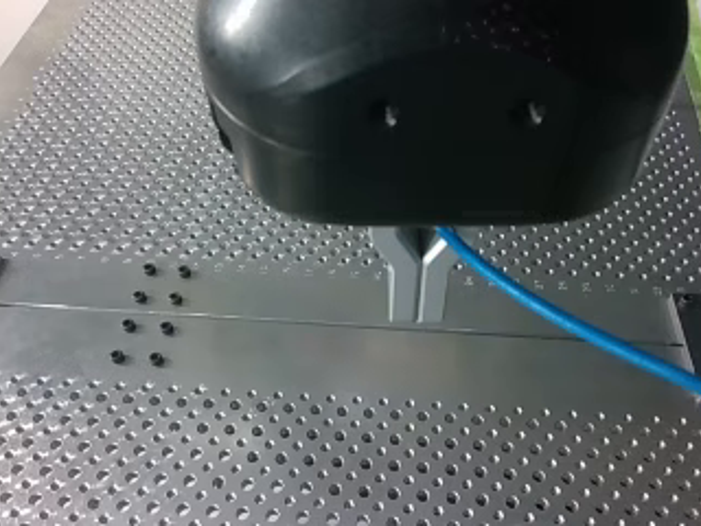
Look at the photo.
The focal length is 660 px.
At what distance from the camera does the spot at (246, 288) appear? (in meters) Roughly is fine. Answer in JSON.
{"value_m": 0.57}

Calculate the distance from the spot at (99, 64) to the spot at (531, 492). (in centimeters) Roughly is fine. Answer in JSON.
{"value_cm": 66}

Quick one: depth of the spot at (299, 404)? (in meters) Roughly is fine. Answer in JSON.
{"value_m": 0.49}

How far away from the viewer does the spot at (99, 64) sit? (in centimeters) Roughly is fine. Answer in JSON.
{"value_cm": 79}

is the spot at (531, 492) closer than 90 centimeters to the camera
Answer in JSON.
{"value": true}

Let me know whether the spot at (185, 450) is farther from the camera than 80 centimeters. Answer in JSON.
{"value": false}

